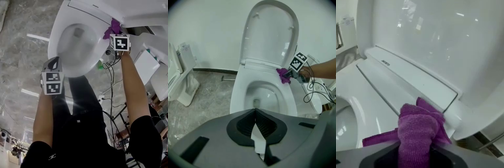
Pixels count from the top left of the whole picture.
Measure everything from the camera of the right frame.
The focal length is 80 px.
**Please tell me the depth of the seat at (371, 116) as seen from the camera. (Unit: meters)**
0.135 meters

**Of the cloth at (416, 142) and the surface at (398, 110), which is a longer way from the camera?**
the surface at (398, 110)

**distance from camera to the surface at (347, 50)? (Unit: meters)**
0.796 meters

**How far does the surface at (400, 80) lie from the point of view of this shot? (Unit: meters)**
0.160 meters

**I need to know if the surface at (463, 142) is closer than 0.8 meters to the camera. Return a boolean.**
true

